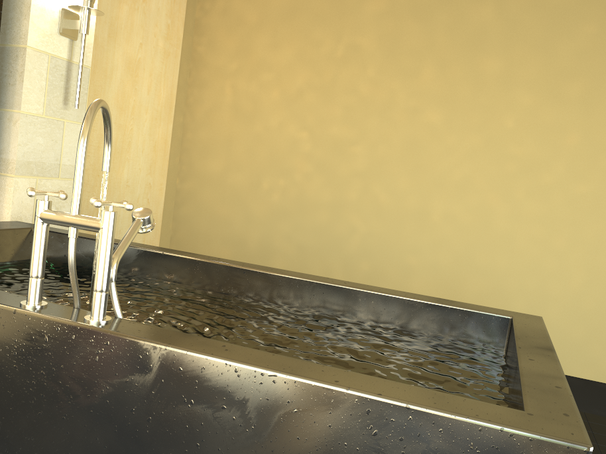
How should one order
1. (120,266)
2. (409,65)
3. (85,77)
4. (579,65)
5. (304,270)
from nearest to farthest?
(120,266) → (85,77) → (579,65) → (409,65) → (304,270)

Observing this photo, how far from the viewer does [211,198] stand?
4.80m

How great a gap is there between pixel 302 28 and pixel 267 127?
2.64 ft

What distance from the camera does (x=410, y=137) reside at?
14.0 feet

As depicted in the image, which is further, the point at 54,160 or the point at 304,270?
the point at 304,270

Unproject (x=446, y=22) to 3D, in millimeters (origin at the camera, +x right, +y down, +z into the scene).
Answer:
(1022, -1459, 4162)

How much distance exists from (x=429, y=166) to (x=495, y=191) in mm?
492

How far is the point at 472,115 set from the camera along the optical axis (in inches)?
163

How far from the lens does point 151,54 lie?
14.0ft

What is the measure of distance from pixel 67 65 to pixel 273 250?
2.15 meters

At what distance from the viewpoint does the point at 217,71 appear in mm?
4736

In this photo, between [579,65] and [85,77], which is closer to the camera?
[85,77]

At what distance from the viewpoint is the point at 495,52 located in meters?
4.06

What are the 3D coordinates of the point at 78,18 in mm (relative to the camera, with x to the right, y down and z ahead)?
(-1169, -1088, 3046)

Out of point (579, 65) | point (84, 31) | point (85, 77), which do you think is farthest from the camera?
point (579, 65)

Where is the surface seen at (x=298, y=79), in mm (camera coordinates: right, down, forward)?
(-39, -1138, 4527)

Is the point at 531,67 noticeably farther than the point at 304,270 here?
No

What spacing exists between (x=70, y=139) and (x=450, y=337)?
2.28m

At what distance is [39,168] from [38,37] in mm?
639

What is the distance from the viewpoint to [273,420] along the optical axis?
1.04 metres

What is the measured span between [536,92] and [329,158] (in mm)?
1520

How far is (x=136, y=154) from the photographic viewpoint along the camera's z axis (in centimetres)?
428

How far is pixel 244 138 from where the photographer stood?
4.69m
